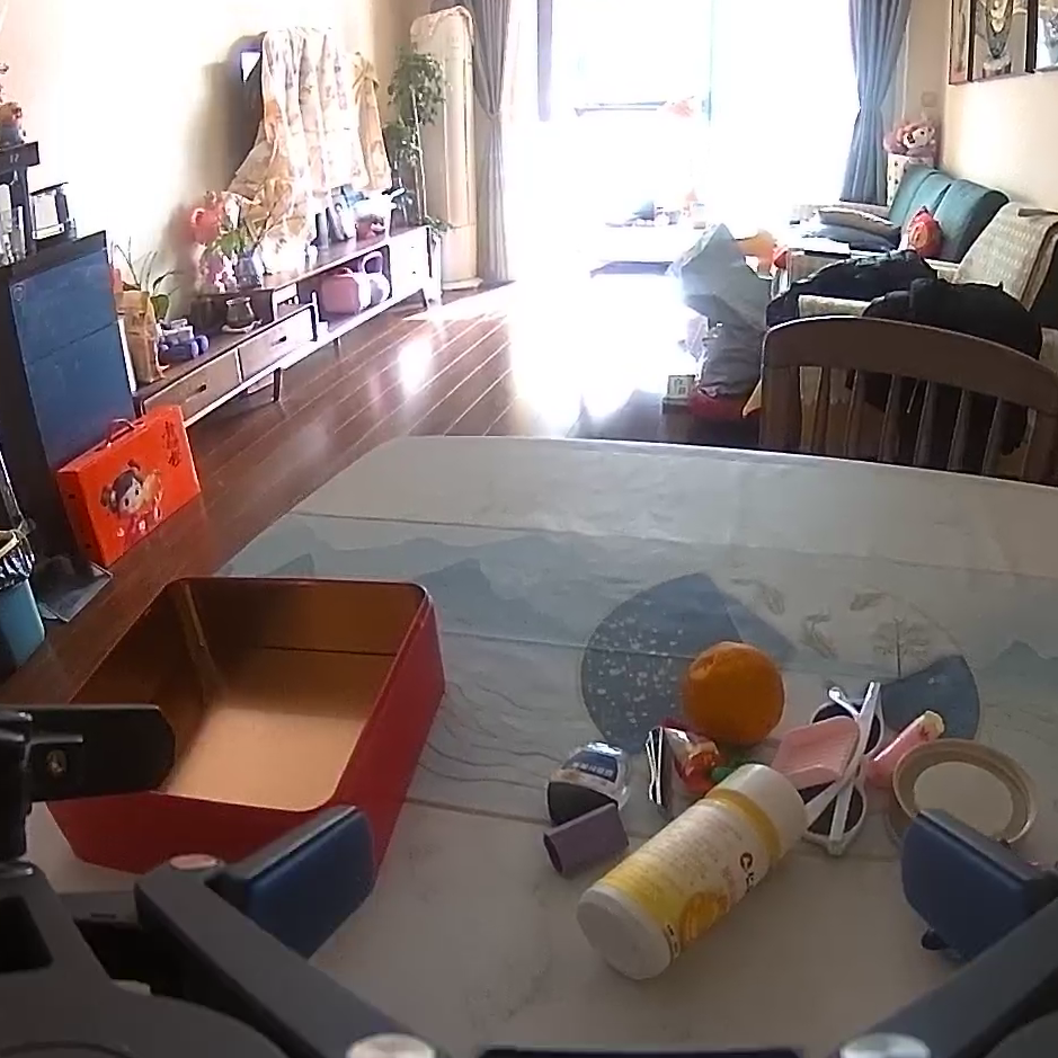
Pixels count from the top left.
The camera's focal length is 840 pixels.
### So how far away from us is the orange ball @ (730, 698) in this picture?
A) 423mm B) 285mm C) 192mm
A) 423mm

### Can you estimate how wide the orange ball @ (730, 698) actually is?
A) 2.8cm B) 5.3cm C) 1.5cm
B) 5.3cm

